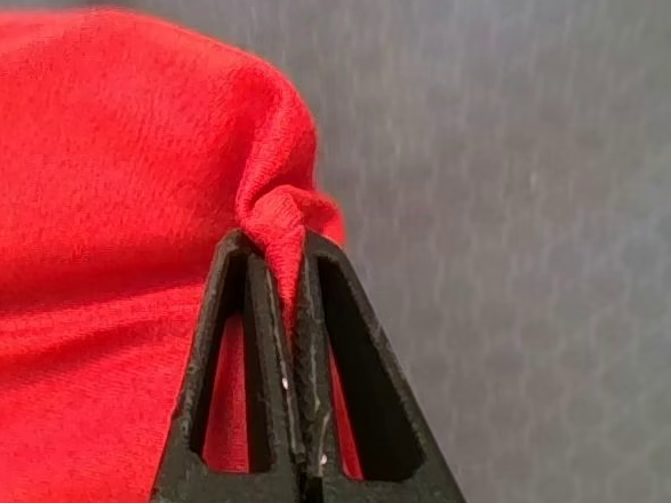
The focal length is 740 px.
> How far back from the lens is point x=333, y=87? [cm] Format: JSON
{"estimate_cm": 12.8}
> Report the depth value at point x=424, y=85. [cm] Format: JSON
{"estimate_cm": 12.9}
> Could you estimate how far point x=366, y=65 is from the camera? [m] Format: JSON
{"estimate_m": 0.129}
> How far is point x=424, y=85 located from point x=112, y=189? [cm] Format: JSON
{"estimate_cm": 5.6}
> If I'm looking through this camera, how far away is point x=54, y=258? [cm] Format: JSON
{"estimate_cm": 12.1}
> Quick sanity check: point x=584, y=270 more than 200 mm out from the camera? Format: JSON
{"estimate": false}
